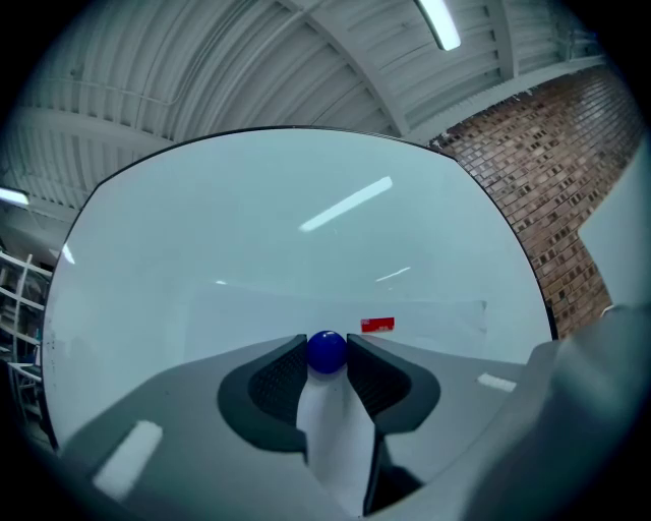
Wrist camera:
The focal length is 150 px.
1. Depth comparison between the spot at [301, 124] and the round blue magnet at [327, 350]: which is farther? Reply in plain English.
Of the two, the spot at [301, 124] and the round blue magnet at [327, 350], the farther is the spot at [301, 124].
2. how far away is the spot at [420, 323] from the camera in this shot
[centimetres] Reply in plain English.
The spot at [420, 323] has a depth from the camera of 12.8 cm.
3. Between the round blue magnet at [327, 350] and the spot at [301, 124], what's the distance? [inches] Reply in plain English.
The round blue magnet at [327, 350] and the spot at [301, 124] sit about 65.8 in from each other.
